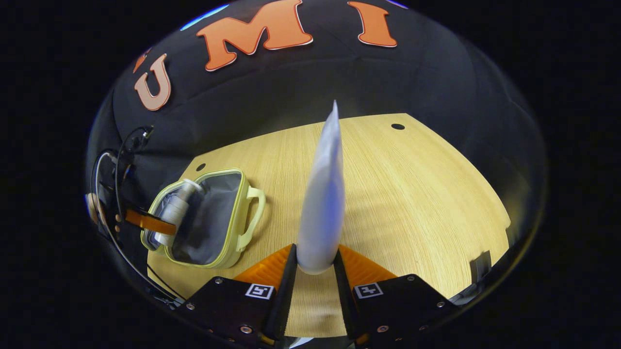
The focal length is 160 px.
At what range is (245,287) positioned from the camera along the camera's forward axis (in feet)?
0.208

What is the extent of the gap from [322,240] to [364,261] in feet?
0.137

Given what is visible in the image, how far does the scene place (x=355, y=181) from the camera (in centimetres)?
38.5

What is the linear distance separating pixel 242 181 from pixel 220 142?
1.399 feet

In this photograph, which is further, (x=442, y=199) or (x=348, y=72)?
(x=348, y=72)

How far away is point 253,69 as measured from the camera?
36.7cm

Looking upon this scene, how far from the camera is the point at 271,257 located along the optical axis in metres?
0.116

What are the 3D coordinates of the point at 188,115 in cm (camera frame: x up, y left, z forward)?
(30.5, 51.4, 44.3)

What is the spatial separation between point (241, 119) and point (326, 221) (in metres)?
0.611

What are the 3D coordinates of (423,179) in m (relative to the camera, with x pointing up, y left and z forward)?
(0.000, -0.304, 0.343)

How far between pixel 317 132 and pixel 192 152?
652 millimetres

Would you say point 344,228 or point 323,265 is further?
point 344,228

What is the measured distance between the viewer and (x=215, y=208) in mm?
382

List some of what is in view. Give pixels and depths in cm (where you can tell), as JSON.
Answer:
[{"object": "white tube", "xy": [322, 194]}, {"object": "light wooden table", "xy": [417, 194], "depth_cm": 31.7}]

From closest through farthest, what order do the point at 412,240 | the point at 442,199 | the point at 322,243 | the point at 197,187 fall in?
the point at 322,243
the point at 412,240
the point at 442,199
the point at 197,187

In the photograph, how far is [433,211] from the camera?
27.3 cm

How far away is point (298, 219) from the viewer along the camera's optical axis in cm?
33.8

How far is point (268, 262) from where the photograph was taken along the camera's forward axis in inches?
4.22
